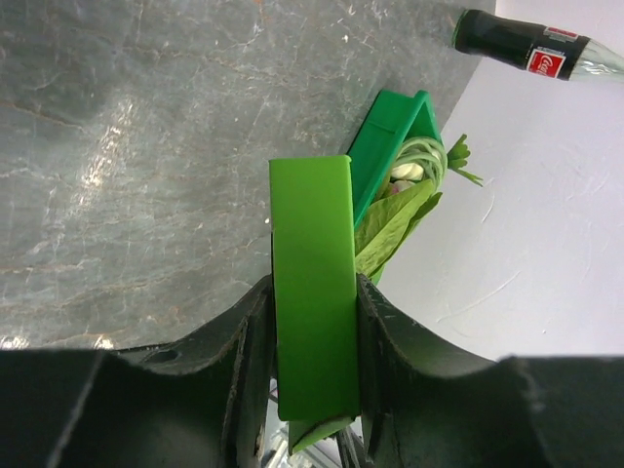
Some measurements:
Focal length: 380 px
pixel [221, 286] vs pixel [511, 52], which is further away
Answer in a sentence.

It's pixel [511, 52].

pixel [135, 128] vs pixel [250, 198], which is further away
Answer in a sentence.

It's pixel [250, 198].

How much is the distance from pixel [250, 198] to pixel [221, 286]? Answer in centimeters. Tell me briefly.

roughly 10.3 cm

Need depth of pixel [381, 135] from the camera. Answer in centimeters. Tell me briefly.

About 47.8 cm from the camera.

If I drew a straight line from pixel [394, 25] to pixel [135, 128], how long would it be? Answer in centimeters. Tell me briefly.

Roughly 34.0 cm in a straight line.

